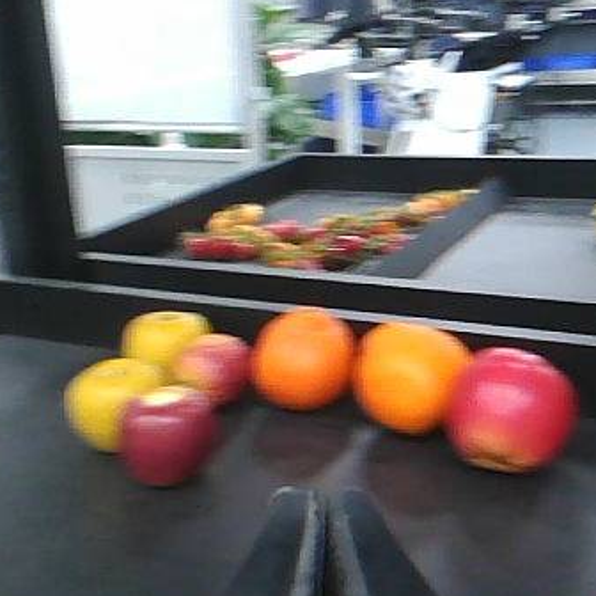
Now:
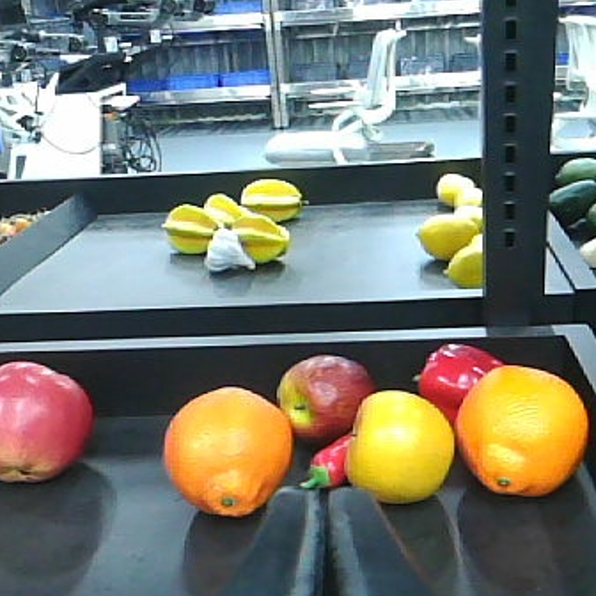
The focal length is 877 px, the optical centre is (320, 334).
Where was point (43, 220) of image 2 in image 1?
[470, 198]
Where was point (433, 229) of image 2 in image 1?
out of view
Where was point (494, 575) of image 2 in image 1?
out of view
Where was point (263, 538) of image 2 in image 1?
on the gripper
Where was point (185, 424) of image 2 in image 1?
out of view
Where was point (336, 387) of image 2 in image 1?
out of view
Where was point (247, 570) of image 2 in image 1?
on the gripper
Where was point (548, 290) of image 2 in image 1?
out of view
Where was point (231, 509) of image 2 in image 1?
out of view
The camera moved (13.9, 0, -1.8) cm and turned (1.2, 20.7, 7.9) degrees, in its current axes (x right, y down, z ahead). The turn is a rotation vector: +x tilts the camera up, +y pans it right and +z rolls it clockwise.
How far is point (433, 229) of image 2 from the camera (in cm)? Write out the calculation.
Match in image 1: out of view, so can't triangulate
Depth by eye ≈ 118.6 cm
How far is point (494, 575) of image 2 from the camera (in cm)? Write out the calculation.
Match in image 1: out of view, so can't triangulate
Depth by eye ≈ 56.5 cm
